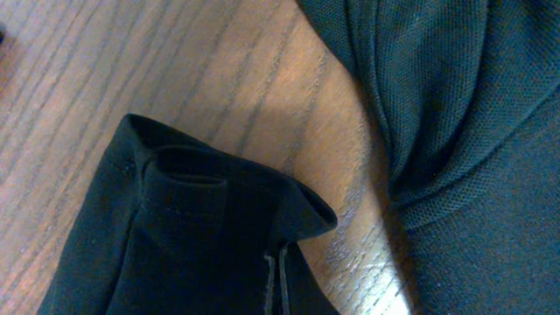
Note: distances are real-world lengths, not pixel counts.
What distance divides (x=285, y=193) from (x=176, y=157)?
1.47 inches

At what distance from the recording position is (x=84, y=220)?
0.331 feet

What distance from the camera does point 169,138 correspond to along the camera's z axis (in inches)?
3.87

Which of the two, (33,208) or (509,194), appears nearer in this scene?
(509,194)

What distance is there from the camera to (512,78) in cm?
7.5

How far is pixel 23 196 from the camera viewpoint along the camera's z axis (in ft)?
0.364

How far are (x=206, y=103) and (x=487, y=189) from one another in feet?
0.304

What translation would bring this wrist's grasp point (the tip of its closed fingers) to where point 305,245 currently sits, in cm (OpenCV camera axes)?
(1.0, -0.4, 0.3)

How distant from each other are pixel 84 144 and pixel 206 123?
50 millimetres

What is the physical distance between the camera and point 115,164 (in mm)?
99

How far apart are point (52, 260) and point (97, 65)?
78 mm

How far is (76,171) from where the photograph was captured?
0.109m

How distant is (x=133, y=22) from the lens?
111 millimetres

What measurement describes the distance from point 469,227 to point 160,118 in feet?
0.349

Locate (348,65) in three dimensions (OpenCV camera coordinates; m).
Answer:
(0.025, -0.031, 0.098)

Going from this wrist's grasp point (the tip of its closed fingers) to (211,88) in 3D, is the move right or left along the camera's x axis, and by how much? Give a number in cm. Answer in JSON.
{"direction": "left", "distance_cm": 2.4}

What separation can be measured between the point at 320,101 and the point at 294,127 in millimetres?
13

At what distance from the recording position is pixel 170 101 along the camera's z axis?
107 mm

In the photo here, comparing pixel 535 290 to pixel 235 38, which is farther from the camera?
pixel 235 38

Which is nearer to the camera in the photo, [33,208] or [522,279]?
[522,279]

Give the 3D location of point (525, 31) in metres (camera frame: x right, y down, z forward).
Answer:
(0.065, -0.032, 0.073)

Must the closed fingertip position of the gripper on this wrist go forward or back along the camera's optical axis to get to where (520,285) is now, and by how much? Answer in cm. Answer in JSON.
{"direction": "back", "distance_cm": 1.7}

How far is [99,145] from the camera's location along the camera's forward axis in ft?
0.356

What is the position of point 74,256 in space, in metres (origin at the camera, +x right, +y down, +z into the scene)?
(-0.072, 0.036, 0.100)

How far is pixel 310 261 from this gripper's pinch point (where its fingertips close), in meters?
0.012
